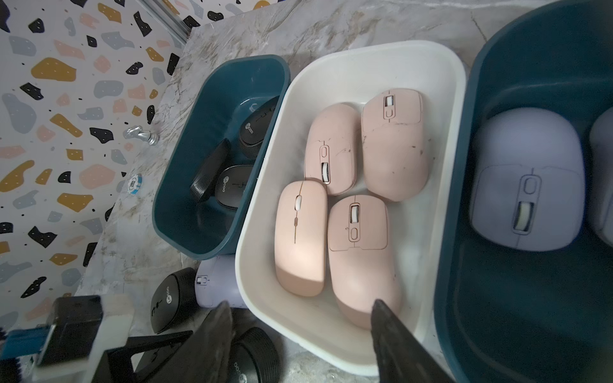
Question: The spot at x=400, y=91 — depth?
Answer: 216 mm

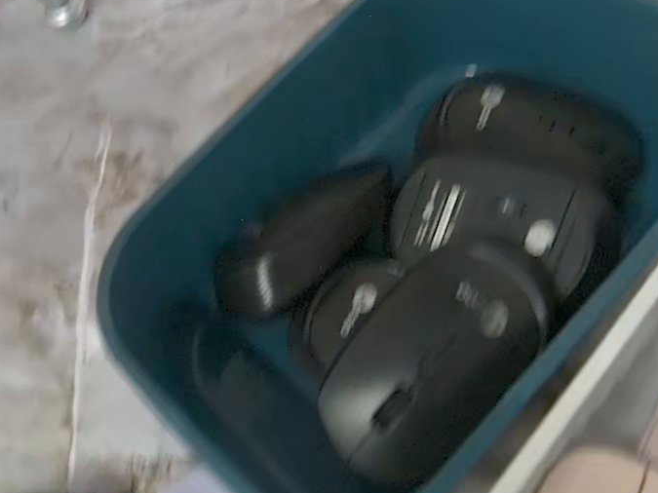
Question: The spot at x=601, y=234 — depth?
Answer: 259 mm

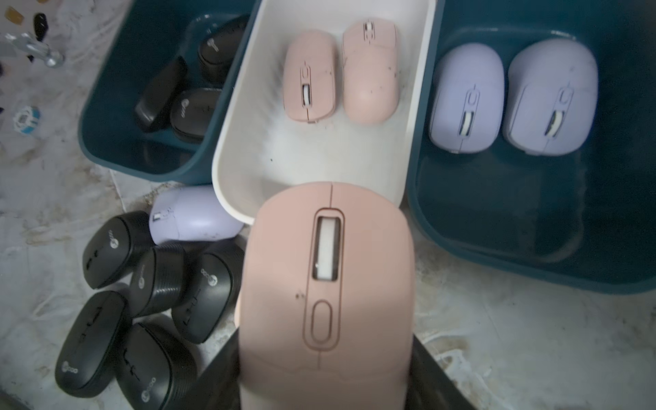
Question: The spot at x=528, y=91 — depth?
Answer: 195 mm

